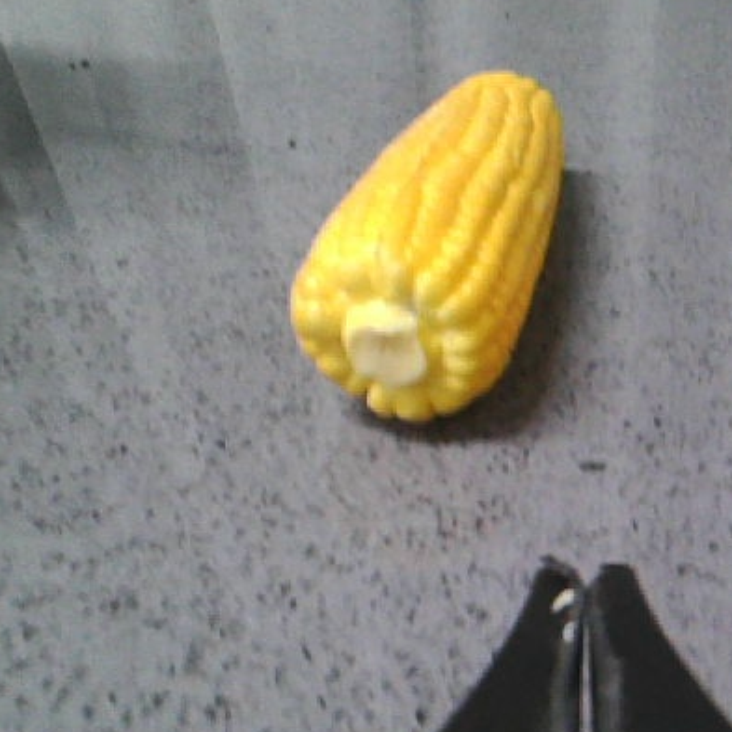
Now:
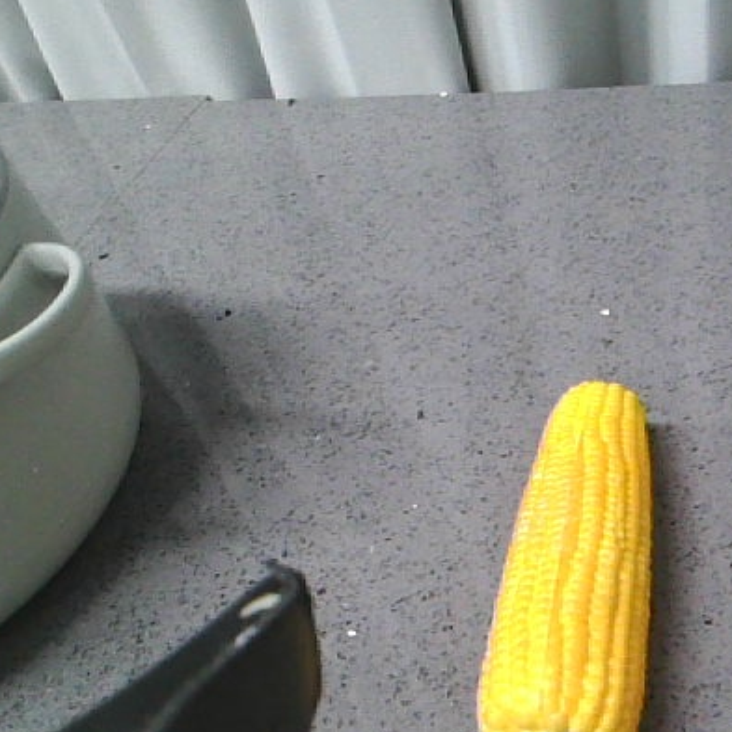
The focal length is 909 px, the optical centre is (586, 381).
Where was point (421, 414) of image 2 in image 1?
[293, 144]
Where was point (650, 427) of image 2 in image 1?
[567, 163]
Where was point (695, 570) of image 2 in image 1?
[605, 274]
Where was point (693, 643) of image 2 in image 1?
[595, 328]
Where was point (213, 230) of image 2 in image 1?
[89, 13]
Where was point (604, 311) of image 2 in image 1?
hidden
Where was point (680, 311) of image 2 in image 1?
[613, 98]
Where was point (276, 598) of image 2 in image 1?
on the gripper
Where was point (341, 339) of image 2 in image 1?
[213, 90]
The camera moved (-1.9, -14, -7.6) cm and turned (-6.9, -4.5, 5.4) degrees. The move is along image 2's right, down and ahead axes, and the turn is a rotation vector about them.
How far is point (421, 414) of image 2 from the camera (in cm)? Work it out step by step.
Same point in image 1: (293, 144)
Lens distortion: small
Without the rotation = (293, 144) rotated by (6.9, 4.5, -5.4) degrees = (334, 56)
Parallax in y = 56 - 414 = -358 px
Pixels from centre = 56 - 381 = -325 px
Depth = (focal length · move down - pixels from centre · move ahead) / parallax = (909 · (-14) - (-325) · (-7.6)) / (-358) = (-12726 - 2470) / (-358) = -15196 / (-358) = 42.4 cm
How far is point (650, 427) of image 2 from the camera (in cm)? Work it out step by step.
Same point in image 1: (567, 163)
Lens distortion: small
Without the rotation = (567, 163) rotated by (6.9, 4.5, -5.4) degrees = (613, 43)
Parallax in y = 43 - 427 = -384 px
Pixels from centre = 43 - 381 = -338 px
Depth = (focal length · move down - pixels from centre · move ahead) / parallax = (909 · (-14) - (-338) · (-7.6)) / (-384) = (-12726 - 2568.8) / (-384) = -15294.8 / (-384) = 39.8 cm
